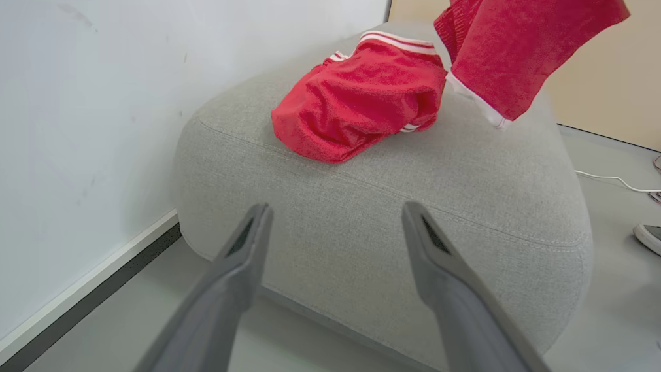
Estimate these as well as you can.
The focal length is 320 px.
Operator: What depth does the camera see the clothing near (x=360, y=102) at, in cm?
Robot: Looks like 34.4 cm.
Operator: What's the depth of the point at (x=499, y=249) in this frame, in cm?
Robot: The depth is 32.8 cm.
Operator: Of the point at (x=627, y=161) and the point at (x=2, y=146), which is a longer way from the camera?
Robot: I think the point at (x=627, y=161).
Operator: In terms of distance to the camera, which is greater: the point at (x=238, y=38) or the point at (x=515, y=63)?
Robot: It's the point at (x=238, y=38).
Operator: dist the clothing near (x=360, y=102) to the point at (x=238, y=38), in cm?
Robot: Estimated: 43.1 cm.
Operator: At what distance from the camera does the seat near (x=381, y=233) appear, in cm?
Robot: Somewhere near 35.4 cm.
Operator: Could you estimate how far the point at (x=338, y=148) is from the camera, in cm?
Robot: The point at (x=338, y=148) sits about 35.8 cm away.
